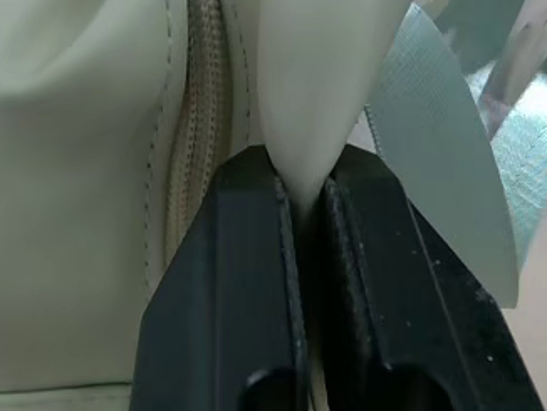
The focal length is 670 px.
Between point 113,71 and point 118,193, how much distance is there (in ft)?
0.069

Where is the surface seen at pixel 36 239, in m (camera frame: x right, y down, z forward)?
(-0.039, 0.005, 0.108)

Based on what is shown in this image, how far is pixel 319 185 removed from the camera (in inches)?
3.29

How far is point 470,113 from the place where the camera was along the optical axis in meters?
0.120

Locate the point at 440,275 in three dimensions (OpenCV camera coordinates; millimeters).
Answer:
(17, 7, 68)

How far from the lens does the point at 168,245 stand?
11.3cm

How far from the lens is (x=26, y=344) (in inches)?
4.60

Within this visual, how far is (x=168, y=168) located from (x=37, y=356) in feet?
0.139

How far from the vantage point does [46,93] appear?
97mm

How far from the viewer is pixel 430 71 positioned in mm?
115

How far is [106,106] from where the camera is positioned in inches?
3.92

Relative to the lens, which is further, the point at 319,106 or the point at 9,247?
the point at 9,247

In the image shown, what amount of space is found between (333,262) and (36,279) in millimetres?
60

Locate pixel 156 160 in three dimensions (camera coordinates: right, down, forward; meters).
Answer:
(-0.019, -0.008, 0.107)

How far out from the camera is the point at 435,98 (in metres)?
0.116

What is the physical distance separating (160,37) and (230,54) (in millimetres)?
11

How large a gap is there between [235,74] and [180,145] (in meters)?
0.015

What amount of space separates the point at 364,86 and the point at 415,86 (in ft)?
0.108

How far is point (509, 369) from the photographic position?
2.51 inches

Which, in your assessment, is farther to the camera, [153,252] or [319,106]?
[153,252]
